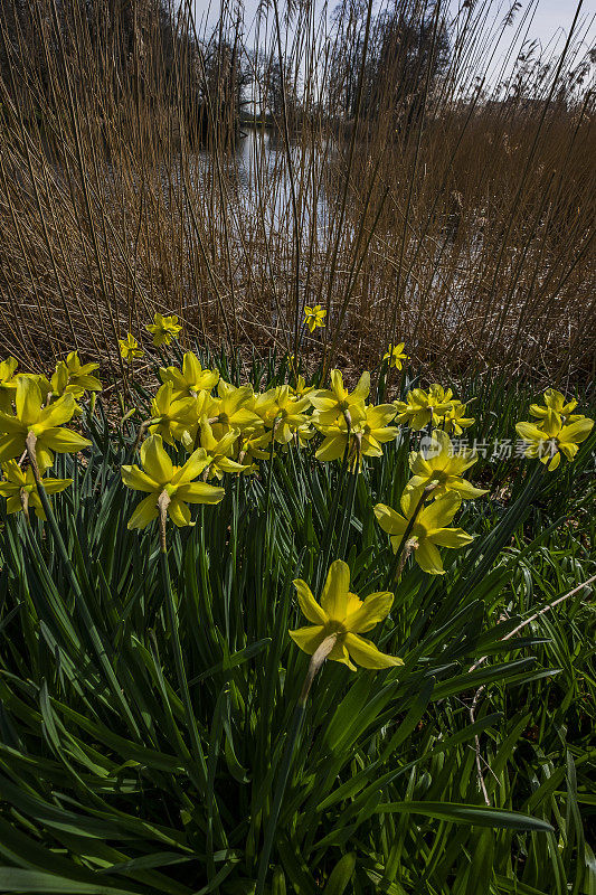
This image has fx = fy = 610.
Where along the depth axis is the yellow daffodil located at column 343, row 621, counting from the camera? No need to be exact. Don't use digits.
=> Three hundred eighty-seven millimetres
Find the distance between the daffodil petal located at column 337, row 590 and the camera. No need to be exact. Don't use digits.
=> Three hundred eighty-one millimetres
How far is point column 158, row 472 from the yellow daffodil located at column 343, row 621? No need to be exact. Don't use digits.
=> One hundred eighty-three millimetres
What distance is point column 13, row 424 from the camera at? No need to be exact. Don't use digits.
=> Four hundred seventy-five millimetres
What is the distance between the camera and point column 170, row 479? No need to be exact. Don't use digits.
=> Four hundred seventy-six millimetres
